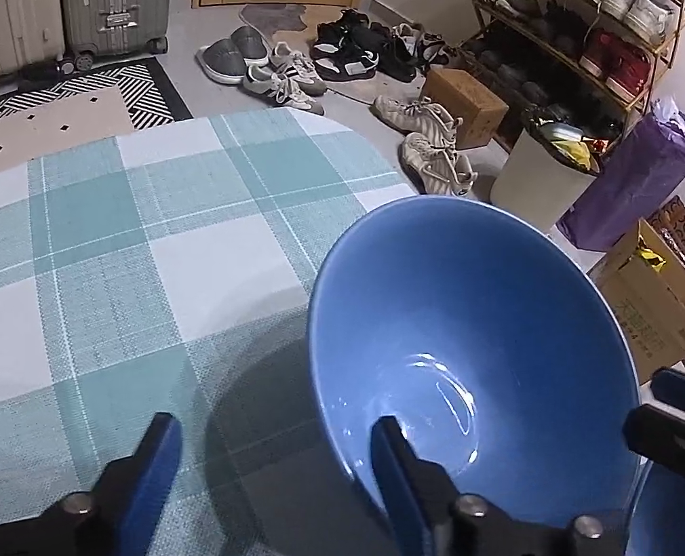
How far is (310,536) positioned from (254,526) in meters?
0.029

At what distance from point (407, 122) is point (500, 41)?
2.471 feet

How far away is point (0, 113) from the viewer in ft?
3.571

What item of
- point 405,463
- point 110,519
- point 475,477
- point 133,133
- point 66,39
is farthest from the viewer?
point 66,39

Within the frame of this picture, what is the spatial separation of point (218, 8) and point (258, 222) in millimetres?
2378

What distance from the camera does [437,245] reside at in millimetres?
217

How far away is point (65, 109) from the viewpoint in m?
1.169

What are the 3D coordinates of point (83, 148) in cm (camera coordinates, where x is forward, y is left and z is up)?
(29.1, 21.3, 11.6)

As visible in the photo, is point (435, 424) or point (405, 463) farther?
point (435, 424)

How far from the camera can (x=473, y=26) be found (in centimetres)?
189.0

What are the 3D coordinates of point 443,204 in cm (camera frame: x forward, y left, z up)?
(21.0, -5.3, 3.8)

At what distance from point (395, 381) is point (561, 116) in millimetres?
1618

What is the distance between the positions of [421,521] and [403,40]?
2.196 metres

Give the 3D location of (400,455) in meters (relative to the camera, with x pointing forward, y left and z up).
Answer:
(0.093, -0.015, -0.042)

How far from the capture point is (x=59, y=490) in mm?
152

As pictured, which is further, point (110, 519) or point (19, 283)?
point (19, 283)

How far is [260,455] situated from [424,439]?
0.294 feet

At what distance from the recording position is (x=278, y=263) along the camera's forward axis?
274 millimetres

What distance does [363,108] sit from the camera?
5.443 feet

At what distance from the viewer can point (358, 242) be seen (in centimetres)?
18.9

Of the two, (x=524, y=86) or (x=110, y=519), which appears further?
(x=524, y=86)

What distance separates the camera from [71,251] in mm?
233

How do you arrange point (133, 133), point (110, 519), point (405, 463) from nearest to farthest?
1. point (110, 519)
2. point (405, 463)
3. point (133, 133)
